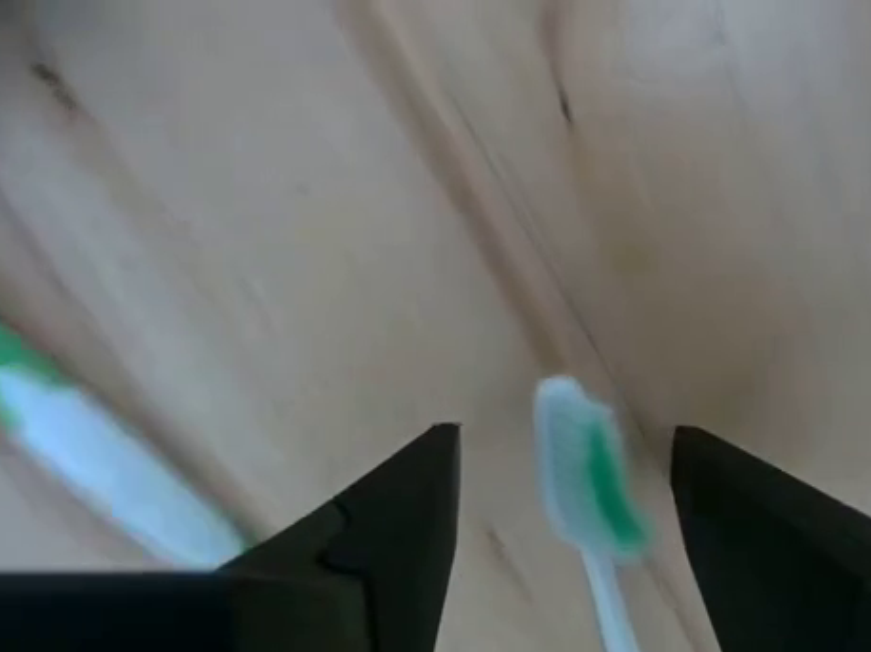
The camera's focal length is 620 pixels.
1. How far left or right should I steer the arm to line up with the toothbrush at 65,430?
3.9 inches to the left
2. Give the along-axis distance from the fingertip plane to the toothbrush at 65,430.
roughly 0.5 inches
